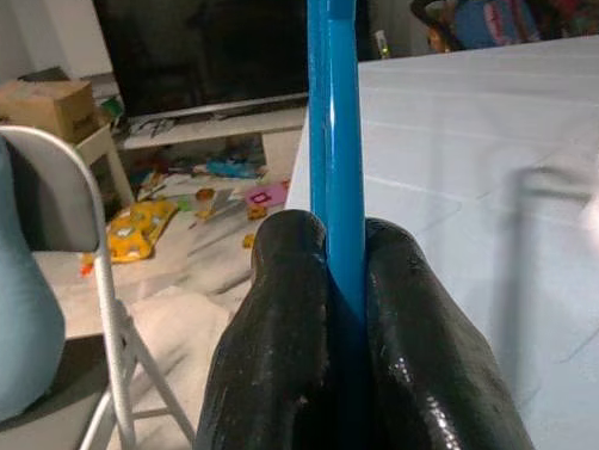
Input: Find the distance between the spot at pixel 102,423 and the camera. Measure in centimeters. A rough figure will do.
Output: about 65 centimeters
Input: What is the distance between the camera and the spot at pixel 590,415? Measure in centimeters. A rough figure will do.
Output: about 17 centimeters
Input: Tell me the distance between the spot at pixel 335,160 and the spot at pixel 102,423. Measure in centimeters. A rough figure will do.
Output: about 68 centimeters
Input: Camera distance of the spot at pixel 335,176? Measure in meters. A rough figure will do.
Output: about 0.08 meters
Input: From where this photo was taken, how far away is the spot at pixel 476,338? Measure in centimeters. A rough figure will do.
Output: about 7 centimeters
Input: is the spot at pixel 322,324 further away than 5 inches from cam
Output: no
